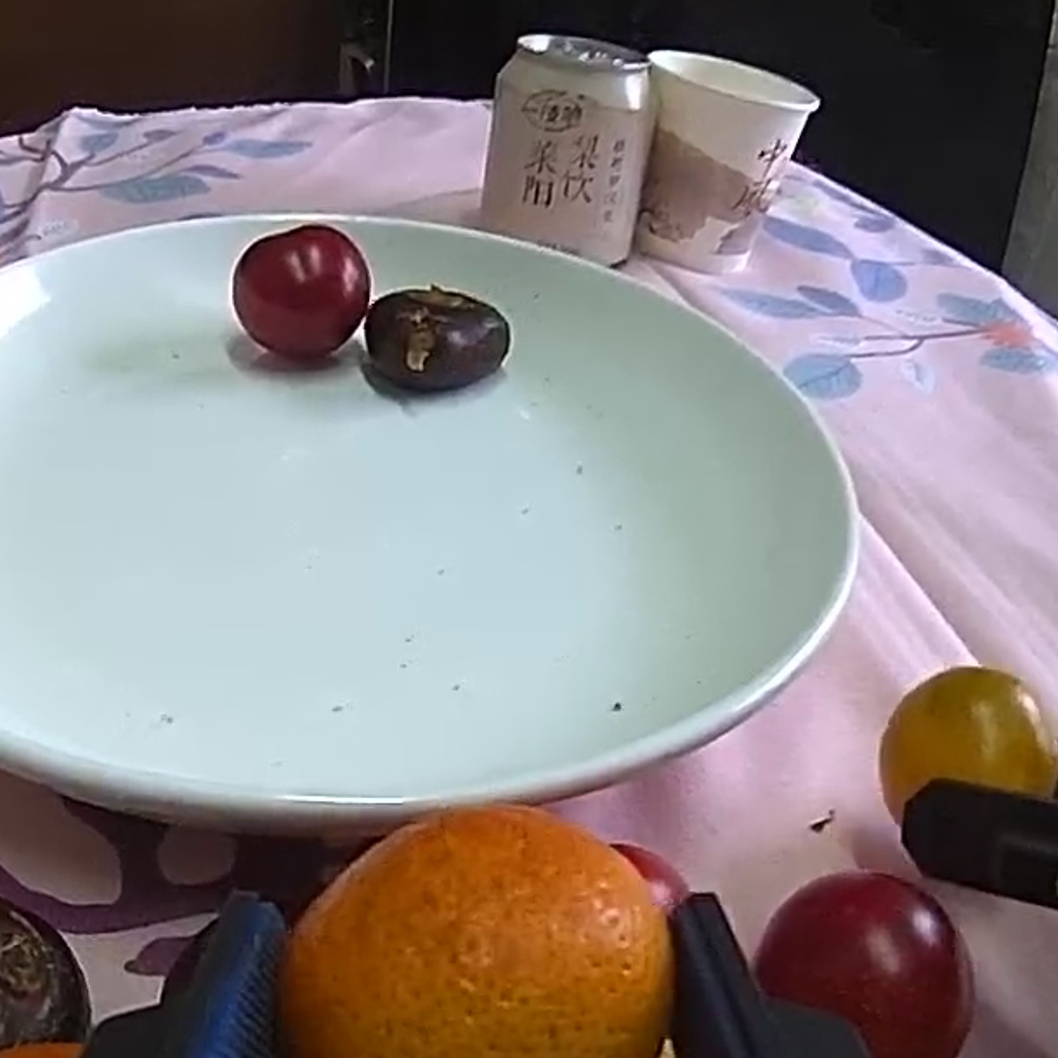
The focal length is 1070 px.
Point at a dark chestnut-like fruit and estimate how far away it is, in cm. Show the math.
Position in the image: (434, 337)
Edge pixels: (363, 341), (510, 341)
Size in the image = 510 - 363 = 147 px
True size ≈ 4.4 cm
Depth = focal length · true size / size in the image = 1070 · 4.4 / 147 = 32.0 cm
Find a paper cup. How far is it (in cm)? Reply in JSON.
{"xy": [725, 158], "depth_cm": 38.9}
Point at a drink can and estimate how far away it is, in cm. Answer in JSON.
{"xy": [566, 150], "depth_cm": 37.5}
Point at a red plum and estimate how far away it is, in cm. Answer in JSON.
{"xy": [302, 290], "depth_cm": 29.5}
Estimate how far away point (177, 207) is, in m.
0.414
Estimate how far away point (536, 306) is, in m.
0.332
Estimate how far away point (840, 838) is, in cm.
21.0
